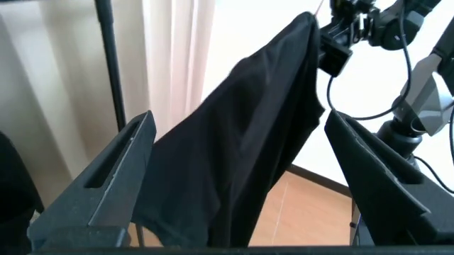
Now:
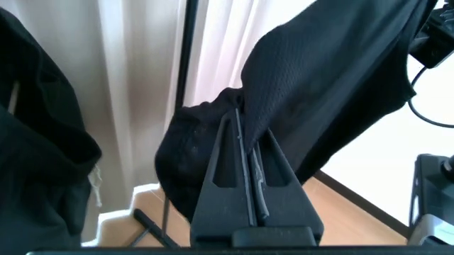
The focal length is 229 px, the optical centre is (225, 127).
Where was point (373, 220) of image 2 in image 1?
[344, 199]
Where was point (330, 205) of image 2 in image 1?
[303, 194]
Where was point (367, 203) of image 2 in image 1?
[336, 185]
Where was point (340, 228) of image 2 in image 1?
[316, 214]
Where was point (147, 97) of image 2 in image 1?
[98, 129]
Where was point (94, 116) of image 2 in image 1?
[41, 160]
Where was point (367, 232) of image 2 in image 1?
[341, 212]
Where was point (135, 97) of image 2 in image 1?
[84, 132]
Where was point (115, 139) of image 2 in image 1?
[71, 178]
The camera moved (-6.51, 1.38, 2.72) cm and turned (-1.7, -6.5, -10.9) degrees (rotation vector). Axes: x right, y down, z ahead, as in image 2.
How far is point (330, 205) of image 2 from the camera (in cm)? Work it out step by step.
In image 1: (303, 194)
Lens distortion: small
With the camera's turn undone = (303, 194) rotated by (1.7, 6.5, 10.9) degrees = (318, 206)
Parallax in x = 318 - 330 = -12 px
Pixels from centre = 318 - 225 = 93 px
Depth = (focal length · move right - pixels from centre · move ahead) / parallax = (229 · (-6.51) - 93 · 2.72) / (-12) = (-1490.79 - 252.96) / (-12) = -1743.75 / (-12) = 145.3 cm
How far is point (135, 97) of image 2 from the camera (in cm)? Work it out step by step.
In image 1: (84, 132)
Lens distortion: small
With the camera's turn undone = (84, 132) rotated by (1.7, 6.5, 10.9) degrees = (119, 102)
Parallax in x = 119 - 135 = -16 px
Pixels from centre = 119 - 225 = -106 px
Depth = (focal length · move right - pixels from centre · move ahead) / parallax = (229 · (-6.51) - (-106) · 2.72) / (-16) = (-1490.79 - (-288.32)) / (-16) = -1202.47 / (-16) = 75.2 cm
